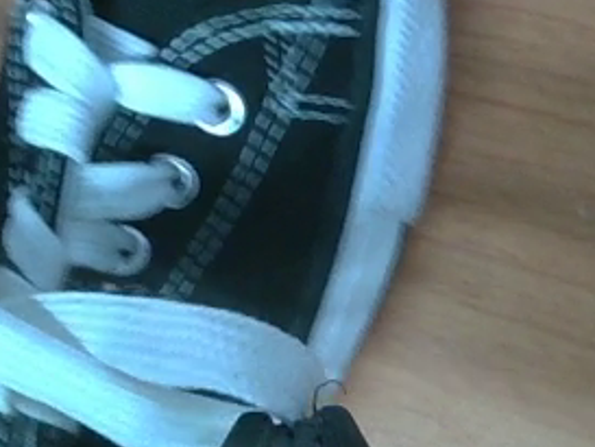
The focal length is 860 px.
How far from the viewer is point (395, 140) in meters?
0.150

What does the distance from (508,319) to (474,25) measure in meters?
0.057

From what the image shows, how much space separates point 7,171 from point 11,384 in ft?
0.193

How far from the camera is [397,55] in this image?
0.147 metres

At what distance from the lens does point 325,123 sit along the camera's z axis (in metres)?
0.146

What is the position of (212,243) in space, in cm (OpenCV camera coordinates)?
(-1.5, 0.3, 15.5)

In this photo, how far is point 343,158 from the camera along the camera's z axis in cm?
14.8

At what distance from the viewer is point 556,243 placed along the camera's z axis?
159mm

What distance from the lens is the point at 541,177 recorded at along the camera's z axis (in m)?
0.161

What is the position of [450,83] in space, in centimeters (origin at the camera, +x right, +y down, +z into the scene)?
(3.0, -2.8, 16.8)

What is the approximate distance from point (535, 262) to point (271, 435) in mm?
92

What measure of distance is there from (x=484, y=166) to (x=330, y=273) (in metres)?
0.039

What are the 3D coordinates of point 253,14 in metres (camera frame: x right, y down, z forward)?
(-0.008, -0.036, 0.145)

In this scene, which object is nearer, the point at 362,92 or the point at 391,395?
the point at 362,92

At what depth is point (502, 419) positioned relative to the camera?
0.162 meters

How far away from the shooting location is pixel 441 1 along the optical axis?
156 mm

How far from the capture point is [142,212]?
0.494 feet

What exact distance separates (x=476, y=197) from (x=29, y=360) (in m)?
0.089
